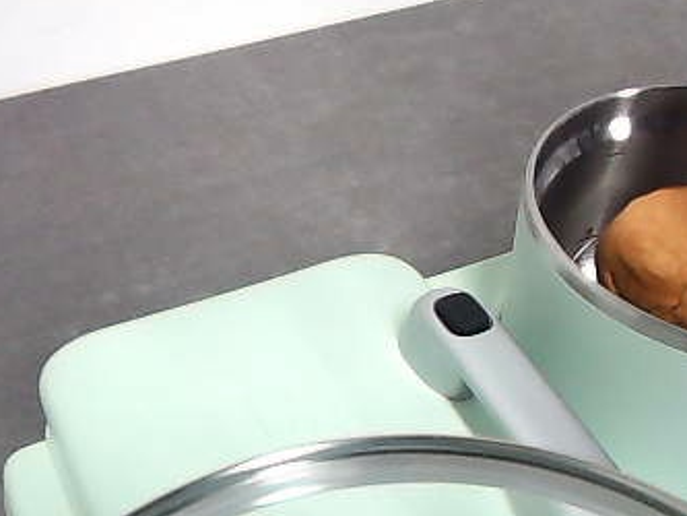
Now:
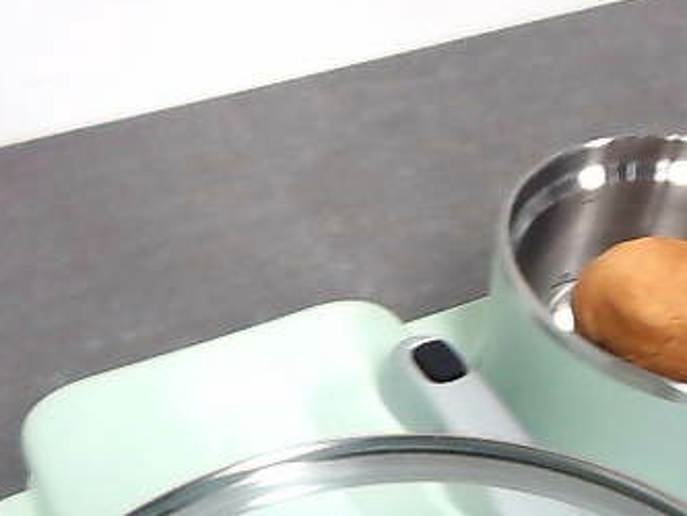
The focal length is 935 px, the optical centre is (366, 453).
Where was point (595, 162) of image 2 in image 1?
[621, 113]
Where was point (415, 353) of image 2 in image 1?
[437, 306]
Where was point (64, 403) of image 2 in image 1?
[81, 354]
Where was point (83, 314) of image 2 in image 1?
[98, 267]
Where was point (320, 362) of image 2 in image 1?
[340, 315]
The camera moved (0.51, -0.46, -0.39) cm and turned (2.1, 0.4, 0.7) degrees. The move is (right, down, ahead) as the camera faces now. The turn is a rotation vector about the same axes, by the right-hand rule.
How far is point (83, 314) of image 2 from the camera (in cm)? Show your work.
Match in image 1: (98, 267)
Lens distortion: small
Corrected for the turn = (98, 267) rotated by (-2.1, -0.4, -0.7) degrees = (91, 305)
Disparity in y = 305 − 314 = -9 px, too small to triangulate
Depth ≈ 52.7 cm
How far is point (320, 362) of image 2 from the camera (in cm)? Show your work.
Match in image 1: (340, 315)
Lens distortion: small
Corrected for the turn = (340, 315) rotated by (-2.1, -0.4, -0.7) degrees = (332, 350)
Disparity in x = 332 − 320 = 12 px
Pixels from centre = 332 − 366 = -34 px
Depth = (focal length × move right − pixels from centre × move ahead) ÷ disparity = (935 × 0.51 − (-34) × (-0.39)) ÷ 12 = (476.85 − 13.26) ÷ 12 = 463.59 ÷ 12 = 38.6 cm
